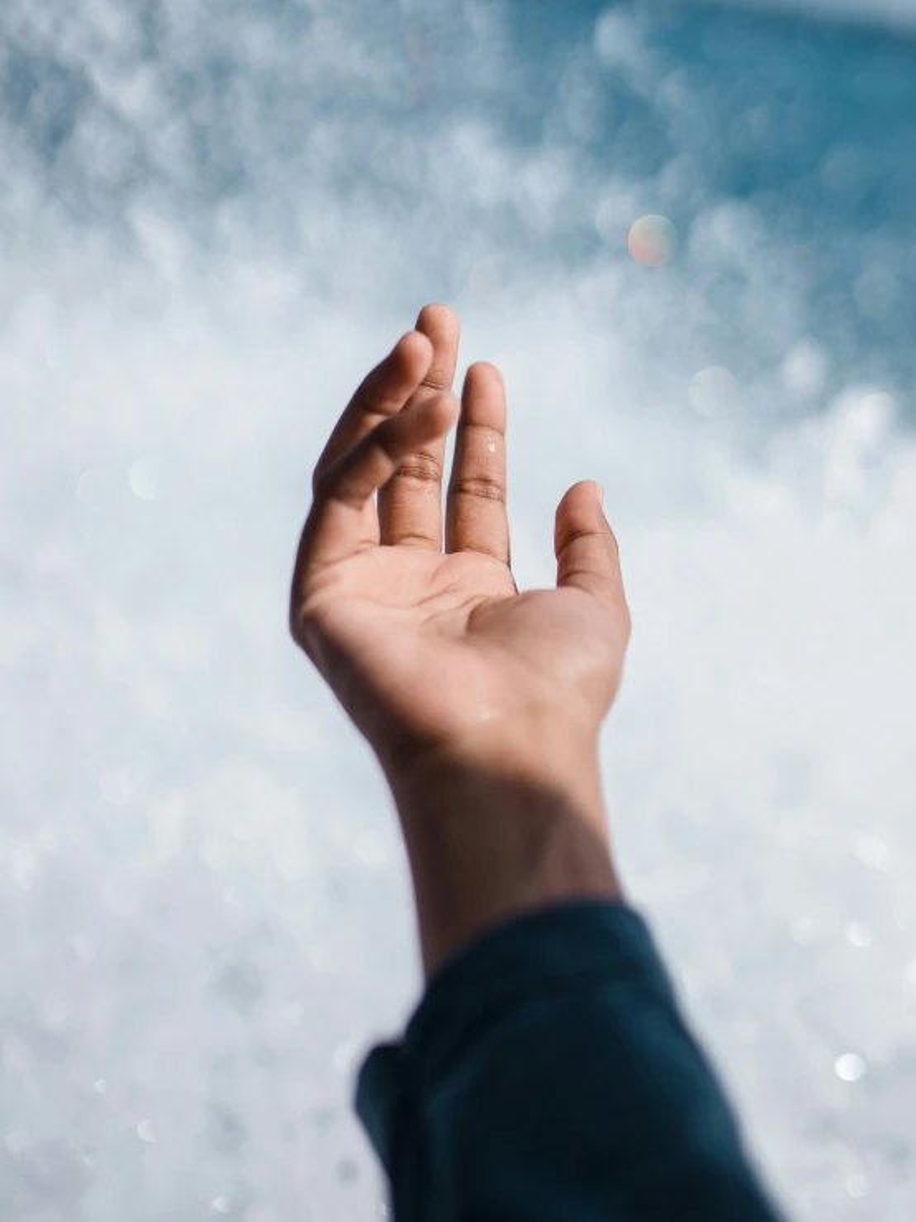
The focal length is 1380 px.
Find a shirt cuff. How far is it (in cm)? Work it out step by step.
Location: (498, 992)
Opposite edges: (356, 1095), (630, 910)
Size in the image = √((630 − 356)² + (1095 − 910)²) = 331 px
True size ≈ 10.5 cm
Distance from the camera = focal length × true size ÷ size in the image = 1380 × 10.5 ÷ 331 = 43.8 cm
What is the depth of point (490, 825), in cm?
51.5
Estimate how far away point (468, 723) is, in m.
0.557
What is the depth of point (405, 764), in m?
0.560
